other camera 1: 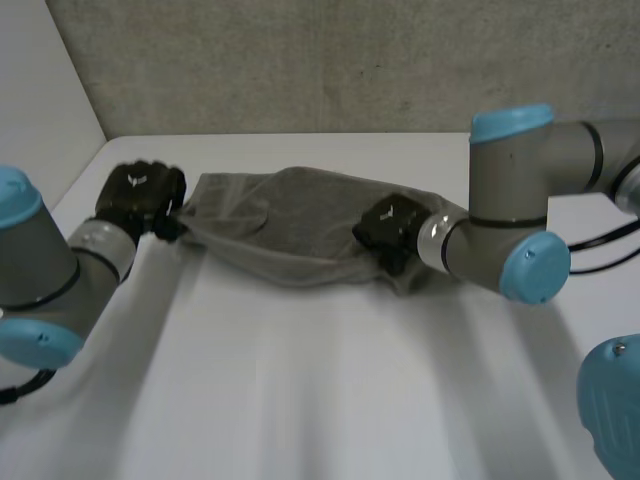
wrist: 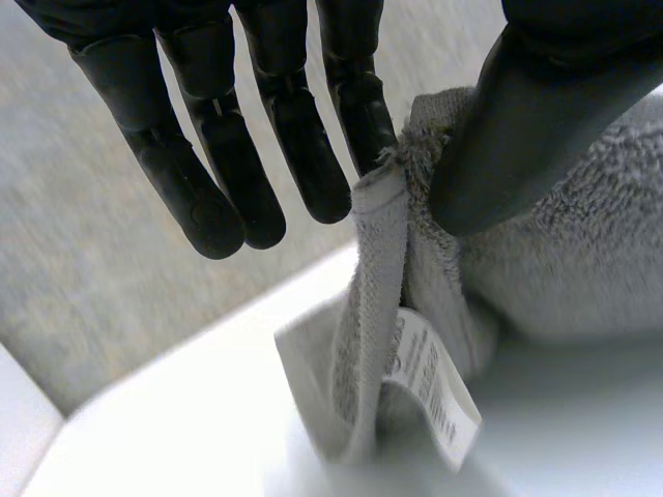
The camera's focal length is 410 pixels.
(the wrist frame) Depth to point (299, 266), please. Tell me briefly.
The depth is 0.631 m.

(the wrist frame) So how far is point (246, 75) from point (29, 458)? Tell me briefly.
Approximately 0.536 m.

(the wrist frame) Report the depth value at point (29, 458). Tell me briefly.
Point (29, 458) sits about 0.447 m away.

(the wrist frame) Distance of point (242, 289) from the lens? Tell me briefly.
0.610 m from the camera.

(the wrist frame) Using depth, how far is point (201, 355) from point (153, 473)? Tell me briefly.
approx 0.190 m

